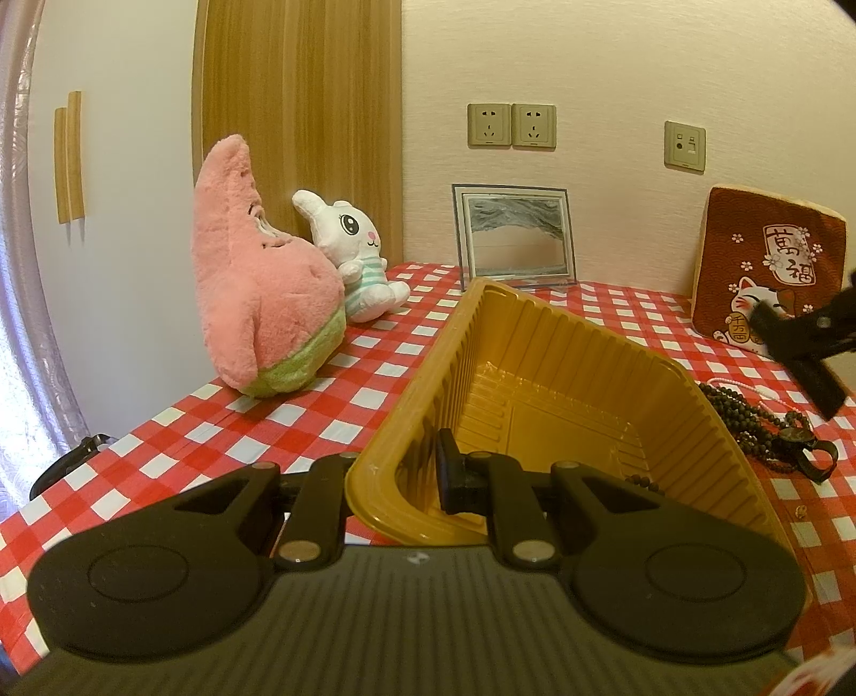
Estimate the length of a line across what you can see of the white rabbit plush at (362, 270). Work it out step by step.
True size ≈ 16.0 cm
Opposite edges: (331, 203), (383, 314)
Apparent size = √((383 - 331)² + (314 - 203)²) = 123 px
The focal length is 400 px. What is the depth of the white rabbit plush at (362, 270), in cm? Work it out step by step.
Depth = focal length × true size / apparent size = 400 × 16.0 / 123 = 52.0 cm
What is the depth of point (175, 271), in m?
0.406
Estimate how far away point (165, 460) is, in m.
0.263
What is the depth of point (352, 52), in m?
0.525
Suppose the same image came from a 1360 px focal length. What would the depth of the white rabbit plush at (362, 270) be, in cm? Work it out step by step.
Depth = focal length × true size / apparent size = 1360 × 16.0 / 123 = 176.9 cm
